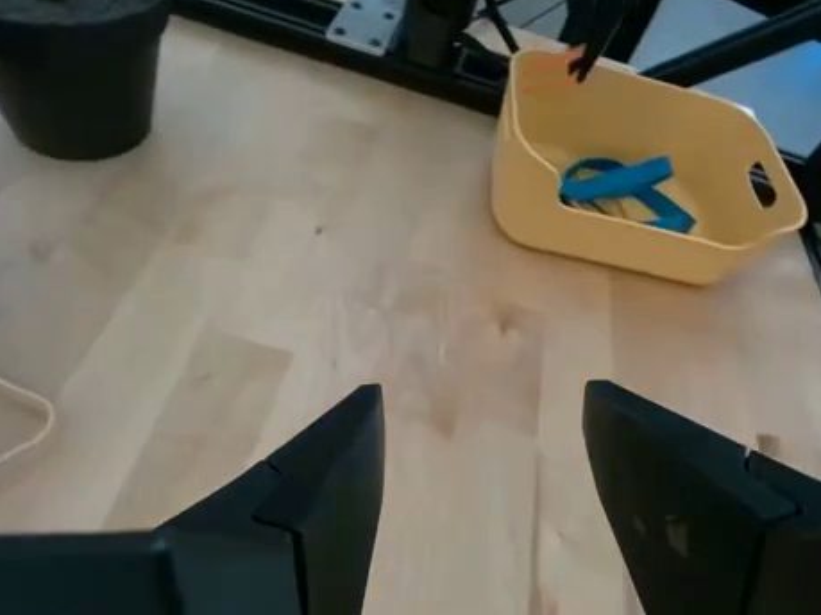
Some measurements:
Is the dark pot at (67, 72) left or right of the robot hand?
left
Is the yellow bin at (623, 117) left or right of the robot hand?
right
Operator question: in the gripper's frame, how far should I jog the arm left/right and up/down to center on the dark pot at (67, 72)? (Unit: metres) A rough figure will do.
0.20 metres to the left, 0.06 metres up
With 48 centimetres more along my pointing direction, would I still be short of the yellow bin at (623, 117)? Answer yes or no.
no
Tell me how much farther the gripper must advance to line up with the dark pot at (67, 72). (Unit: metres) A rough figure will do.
0.23 metres
